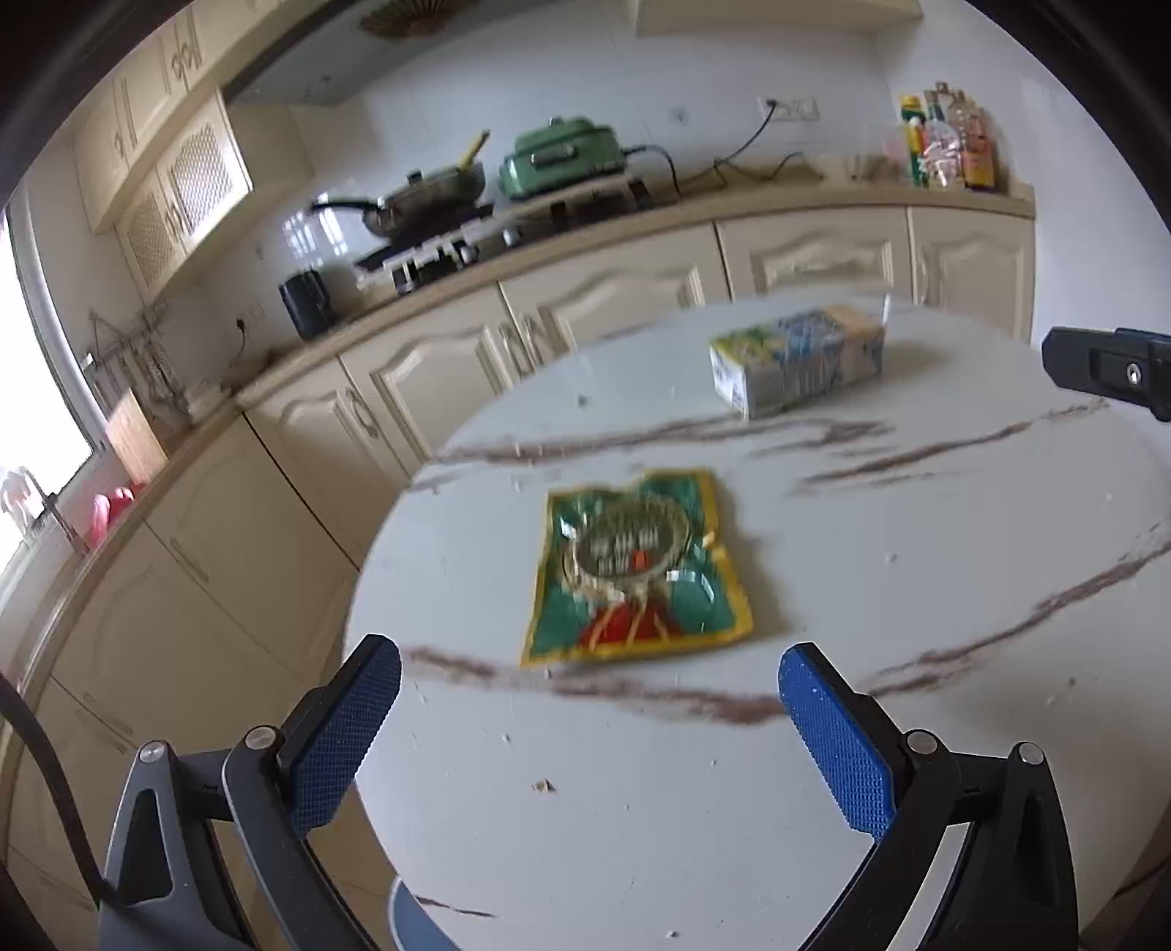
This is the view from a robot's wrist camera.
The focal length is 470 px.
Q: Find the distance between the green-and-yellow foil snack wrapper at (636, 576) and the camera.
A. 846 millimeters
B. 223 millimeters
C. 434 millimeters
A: B. 223 millimeters
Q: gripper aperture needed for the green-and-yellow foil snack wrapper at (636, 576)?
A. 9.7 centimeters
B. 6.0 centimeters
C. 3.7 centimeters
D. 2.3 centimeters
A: A. 9.7 centimeters
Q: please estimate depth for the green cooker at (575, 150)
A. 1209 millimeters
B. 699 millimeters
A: B. 699 millimeters
